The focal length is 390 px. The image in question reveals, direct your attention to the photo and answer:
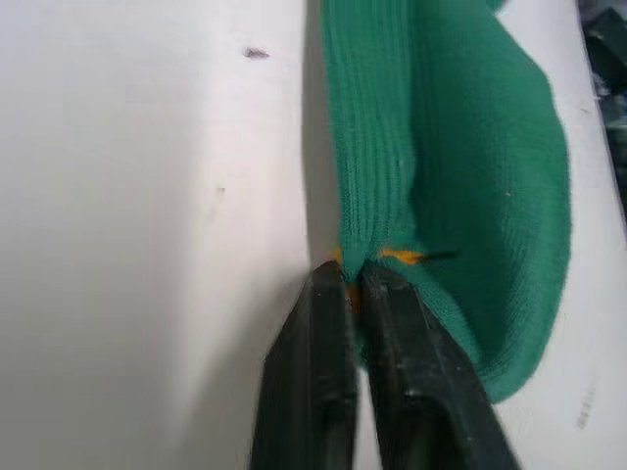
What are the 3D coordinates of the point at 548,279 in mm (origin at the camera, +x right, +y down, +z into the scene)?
(56, 11, 93)

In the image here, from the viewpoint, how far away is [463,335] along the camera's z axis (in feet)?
0.31

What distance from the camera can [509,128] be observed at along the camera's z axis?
0.10 metres

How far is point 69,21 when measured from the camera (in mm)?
90

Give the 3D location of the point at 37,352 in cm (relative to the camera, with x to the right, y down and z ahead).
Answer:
(-5.1, 2.2, 7.0)

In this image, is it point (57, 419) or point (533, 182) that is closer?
point (57, 419)

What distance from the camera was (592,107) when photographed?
17.5cm

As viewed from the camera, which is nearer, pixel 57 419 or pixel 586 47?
pixel 57 419

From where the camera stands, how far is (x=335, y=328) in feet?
0.23

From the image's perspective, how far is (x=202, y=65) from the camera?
10.1cm

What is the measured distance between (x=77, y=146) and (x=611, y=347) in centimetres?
17.2

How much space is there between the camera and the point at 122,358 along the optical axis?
7.5 cm

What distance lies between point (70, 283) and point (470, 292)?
90 millimetres

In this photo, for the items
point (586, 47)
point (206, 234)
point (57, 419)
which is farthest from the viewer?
point (586, 47)

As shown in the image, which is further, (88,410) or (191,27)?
(191,27)

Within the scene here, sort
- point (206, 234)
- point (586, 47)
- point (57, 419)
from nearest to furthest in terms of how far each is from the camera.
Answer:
point (57, 419)
point (206, 234)
point (586, 47)

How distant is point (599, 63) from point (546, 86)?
0.10 m

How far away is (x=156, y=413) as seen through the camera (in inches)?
2.94

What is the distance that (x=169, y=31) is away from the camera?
0.10 meters

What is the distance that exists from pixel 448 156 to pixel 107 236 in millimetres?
87

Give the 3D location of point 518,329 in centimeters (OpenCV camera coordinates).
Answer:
(4.7, 2.2, 8.8)
